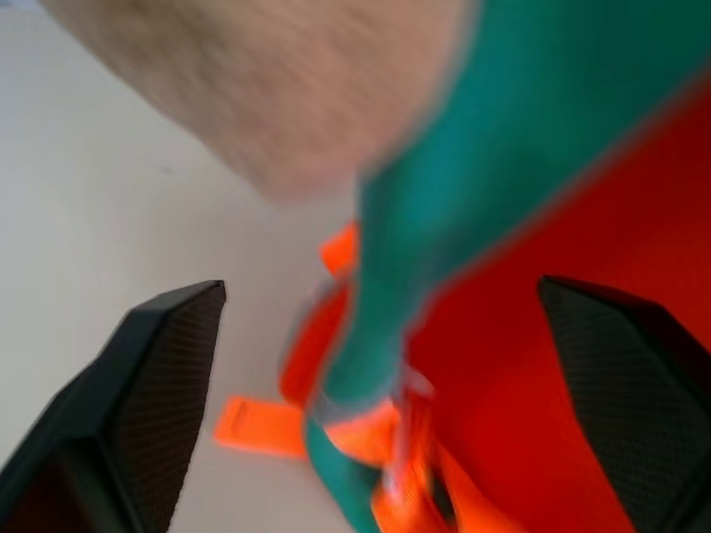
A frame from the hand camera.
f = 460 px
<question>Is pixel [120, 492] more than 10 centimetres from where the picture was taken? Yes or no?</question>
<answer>No</answer>
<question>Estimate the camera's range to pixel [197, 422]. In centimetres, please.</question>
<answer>Approximately 9 centimetres.</answer>
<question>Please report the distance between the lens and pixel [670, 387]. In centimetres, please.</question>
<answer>Roughly 7 centimetres.</answer>
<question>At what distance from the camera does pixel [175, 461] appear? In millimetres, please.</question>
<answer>Its depth is about 74 millimetres.</answer>
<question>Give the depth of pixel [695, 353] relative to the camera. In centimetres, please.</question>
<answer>Looks like 7 centimetres.</answer>
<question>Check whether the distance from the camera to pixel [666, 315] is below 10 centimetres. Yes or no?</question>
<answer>Yes</answer>
